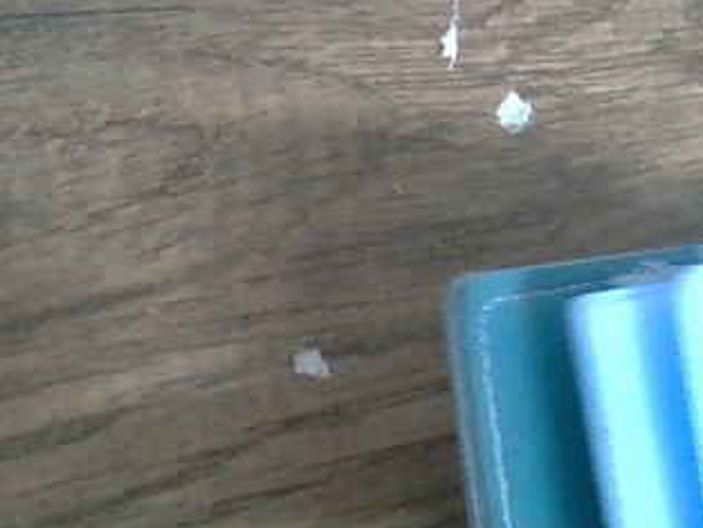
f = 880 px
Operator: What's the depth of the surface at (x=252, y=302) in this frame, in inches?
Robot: about 5.8 inches
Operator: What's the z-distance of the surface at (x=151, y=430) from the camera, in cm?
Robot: about 13.7 centimetres
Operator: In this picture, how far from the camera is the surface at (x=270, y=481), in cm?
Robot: about 14.3 centimetres
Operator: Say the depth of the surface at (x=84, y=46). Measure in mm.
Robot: about 145 millimetres
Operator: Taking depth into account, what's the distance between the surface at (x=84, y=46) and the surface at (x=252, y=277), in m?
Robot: about 0.048 metres
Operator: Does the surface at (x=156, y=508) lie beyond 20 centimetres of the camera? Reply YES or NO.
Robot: NO
